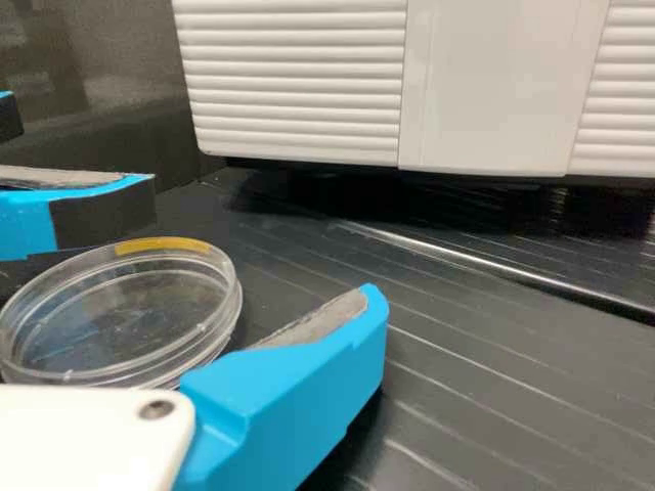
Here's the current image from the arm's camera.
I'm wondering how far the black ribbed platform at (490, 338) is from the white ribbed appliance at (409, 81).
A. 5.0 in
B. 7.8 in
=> A
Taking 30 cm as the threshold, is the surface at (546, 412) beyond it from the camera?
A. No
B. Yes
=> A
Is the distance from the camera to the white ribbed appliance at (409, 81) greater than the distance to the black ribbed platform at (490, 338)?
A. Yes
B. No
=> A
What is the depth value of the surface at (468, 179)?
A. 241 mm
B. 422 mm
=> A
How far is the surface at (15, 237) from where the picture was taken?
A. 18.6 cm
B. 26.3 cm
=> A
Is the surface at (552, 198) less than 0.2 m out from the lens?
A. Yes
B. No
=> B
